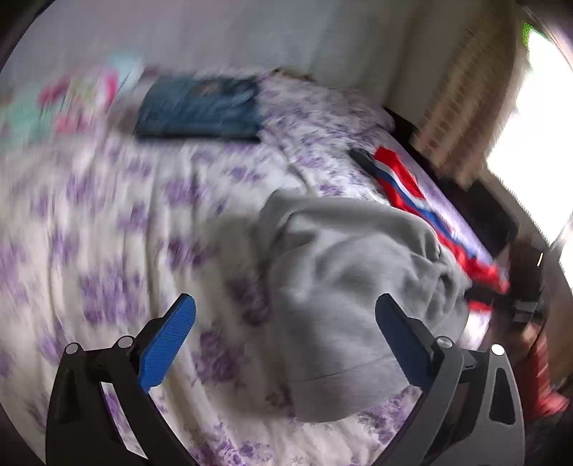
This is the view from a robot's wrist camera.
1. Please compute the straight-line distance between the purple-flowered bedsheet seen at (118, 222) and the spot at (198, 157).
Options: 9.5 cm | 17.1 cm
17.1 cm
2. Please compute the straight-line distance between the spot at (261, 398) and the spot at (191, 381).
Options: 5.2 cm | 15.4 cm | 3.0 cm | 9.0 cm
5.2 cm
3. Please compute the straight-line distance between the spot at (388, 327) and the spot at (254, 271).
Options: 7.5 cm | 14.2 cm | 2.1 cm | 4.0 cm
14.2 cm
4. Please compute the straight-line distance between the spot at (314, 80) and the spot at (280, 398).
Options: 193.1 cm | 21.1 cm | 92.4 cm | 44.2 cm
92.4 cm
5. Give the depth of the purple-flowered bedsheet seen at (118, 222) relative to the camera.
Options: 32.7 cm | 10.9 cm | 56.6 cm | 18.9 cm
18.9 cm
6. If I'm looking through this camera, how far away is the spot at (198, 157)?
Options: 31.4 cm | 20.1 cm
31.4 cm
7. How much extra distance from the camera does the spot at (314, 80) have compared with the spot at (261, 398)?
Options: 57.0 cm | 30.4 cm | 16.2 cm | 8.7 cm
57.0 cm
